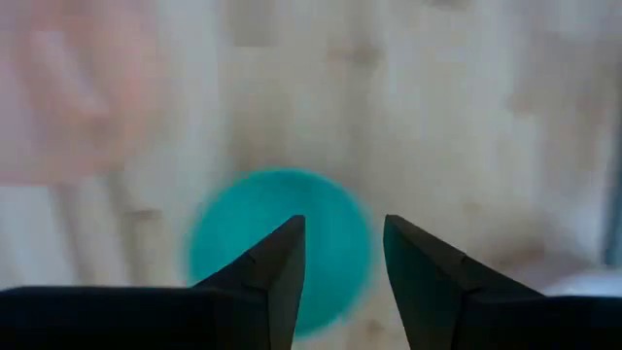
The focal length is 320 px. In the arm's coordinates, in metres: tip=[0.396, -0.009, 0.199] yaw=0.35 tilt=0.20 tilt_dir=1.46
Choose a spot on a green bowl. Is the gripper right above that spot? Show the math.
Green bowl: at (332, 249)
Going straight down, the gripper lands at: (306, 162)
Gap right in the picture ~ 0.024 m
Gap up in the picture ~ -0.080 m
Picture right, in the arm's axes = (cos(yaw), sin(yaw)) = (cos(0.35), sin(0.35)) = (0.939, 0.343)
Picture up, in the arm's axes = (-sin(yaw), cos(yaw)) = (-0.343, 0.939)
Move = gap right * picture right + gap up * picture up = 0.024 * (0.939, 0.343) + (-0.080) * (-0.343, 0.939) = (0.050, -0.067) m
New position = tip + move = (0.396, -0.009) + (0.050, -0.067) = (0.446, -0.076) m
Length of the move = sqrt(0.050**2 + (-0.067)**2) = 0.084 m
Lined up (within 0.02 m)? 0.084 >= 0.02, so no
